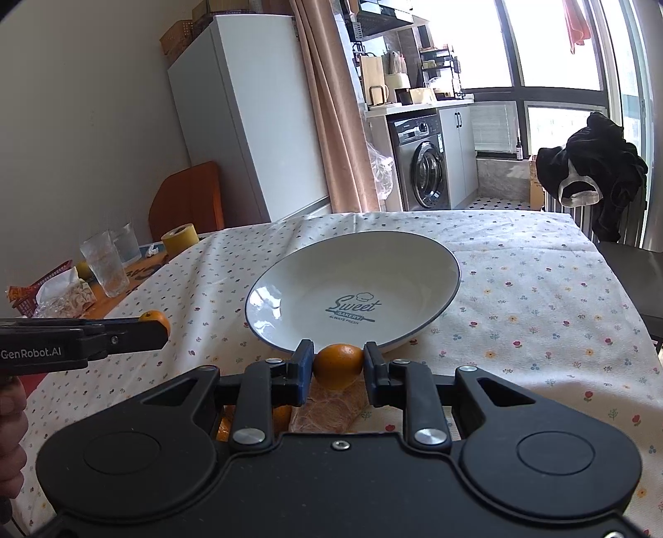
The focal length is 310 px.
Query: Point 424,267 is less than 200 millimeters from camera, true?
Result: No
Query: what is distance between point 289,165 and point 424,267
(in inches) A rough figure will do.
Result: 37 inches
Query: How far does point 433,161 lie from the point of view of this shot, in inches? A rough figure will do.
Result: 72 inches
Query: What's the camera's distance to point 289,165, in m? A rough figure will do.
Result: 1.12 meters
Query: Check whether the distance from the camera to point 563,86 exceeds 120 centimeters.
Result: Yes
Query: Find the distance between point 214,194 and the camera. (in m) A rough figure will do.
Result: 1.07 meters
